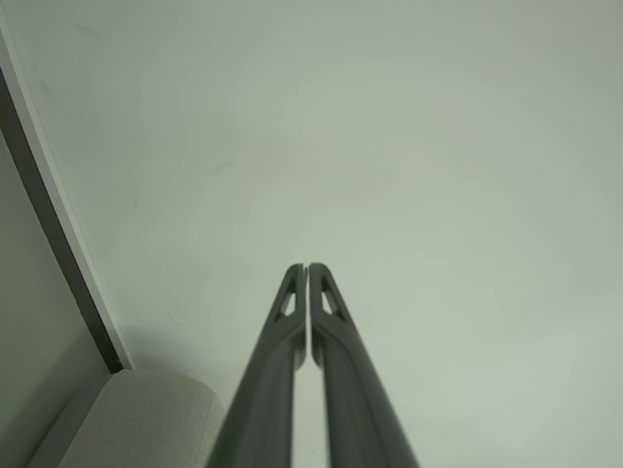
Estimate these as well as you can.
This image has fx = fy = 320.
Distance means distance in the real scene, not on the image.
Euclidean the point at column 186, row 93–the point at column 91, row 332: 612 mm
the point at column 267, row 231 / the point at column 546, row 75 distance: 526 mm
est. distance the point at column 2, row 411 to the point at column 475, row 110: 942 mm
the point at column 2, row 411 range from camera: 488 mm
